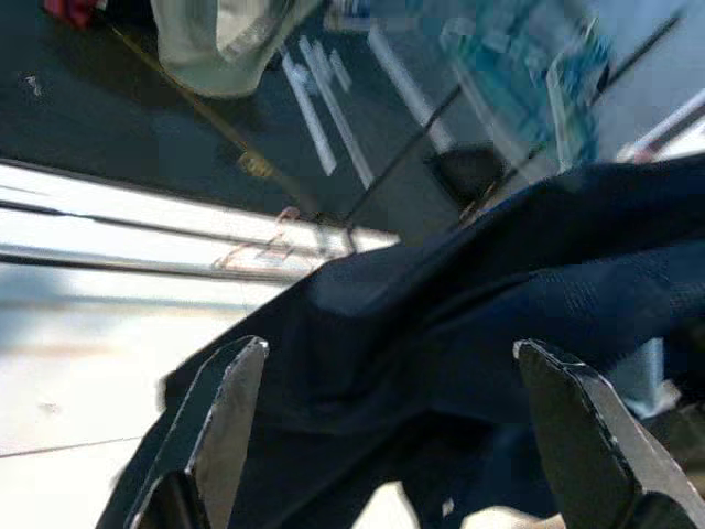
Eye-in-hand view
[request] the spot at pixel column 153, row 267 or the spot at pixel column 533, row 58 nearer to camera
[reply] the spot at pixel column 533, row 58
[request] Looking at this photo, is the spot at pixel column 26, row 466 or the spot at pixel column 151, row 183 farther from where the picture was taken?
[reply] the spot at pixel column 151, row 183
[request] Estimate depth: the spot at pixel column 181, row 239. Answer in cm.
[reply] 103.0 centimetres
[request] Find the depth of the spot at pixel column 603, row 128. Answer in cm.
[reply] 84.8 centimetres
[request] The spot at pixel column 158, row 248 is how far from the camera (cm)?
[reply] 98.0 centimetres
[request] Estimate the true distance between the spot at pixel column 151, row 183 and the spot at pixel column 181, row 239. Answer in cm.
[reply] 16.3 centimetres
